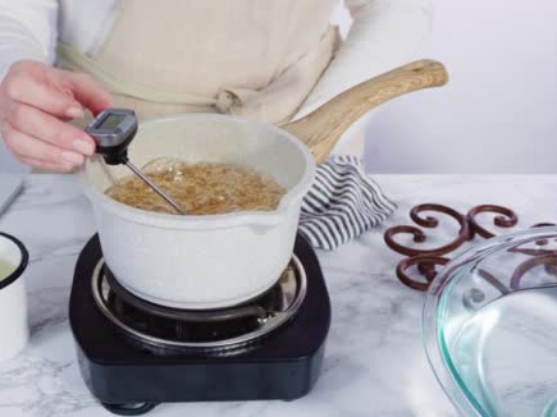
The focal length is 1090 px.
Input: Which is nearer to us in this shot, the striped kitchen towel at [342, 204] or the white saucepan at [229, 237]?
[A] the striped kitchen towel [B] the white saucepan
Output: [B] the white saucepan
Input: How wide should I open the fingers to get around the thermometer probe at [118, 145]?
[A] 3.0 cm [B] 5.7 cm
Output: [A] 3.0 cm
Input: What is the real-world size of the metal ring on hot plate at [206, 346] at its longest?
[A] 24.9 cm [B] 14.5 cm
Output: [B] 14.5 cm
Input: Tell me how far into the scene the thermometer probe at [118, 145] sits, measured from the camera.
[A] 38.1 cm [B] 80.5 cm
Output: [B] 80.5 cm
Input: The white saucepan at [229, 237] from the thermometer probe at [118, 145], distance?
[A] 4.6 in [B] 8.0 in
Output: [A] 4.6 in
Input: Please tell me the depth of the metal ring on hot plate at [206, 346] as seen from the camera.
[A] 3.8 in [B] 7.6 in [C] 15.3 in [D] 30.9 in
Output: [D] 30.9 in
